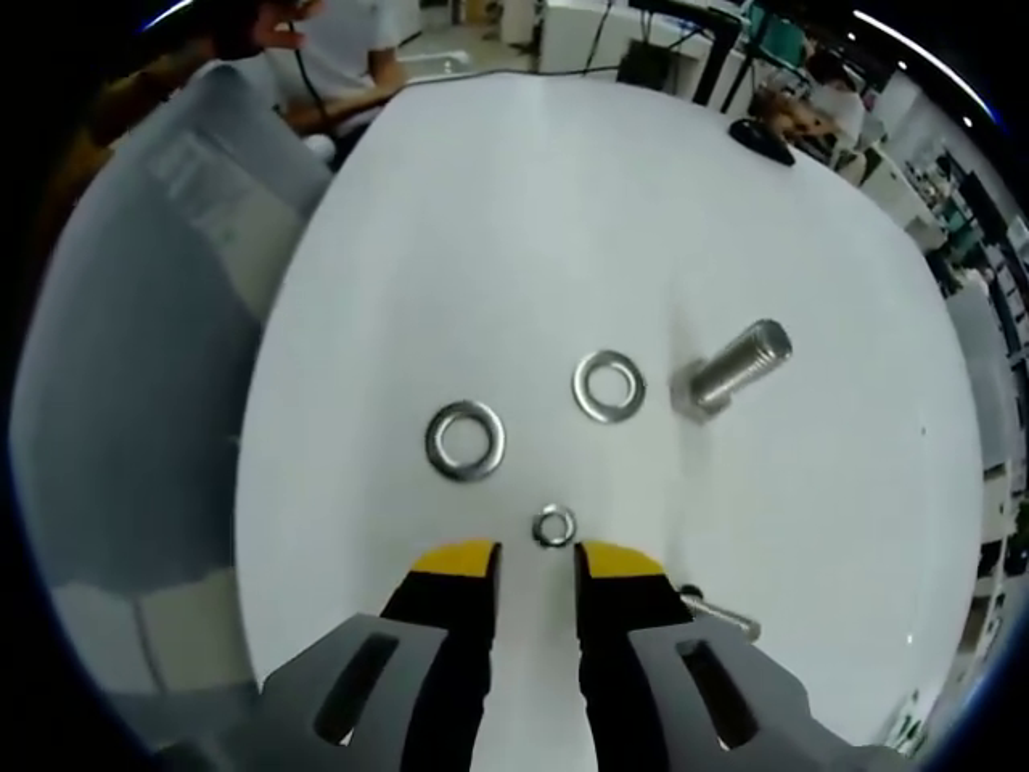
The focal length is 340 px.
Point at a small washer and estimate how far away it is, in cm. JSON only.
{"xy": [555, 525], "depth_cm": 13.8}
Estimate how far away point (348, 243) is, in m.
0.182
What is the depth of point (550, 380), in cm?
15.9
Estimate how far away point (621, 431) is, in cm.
15.3
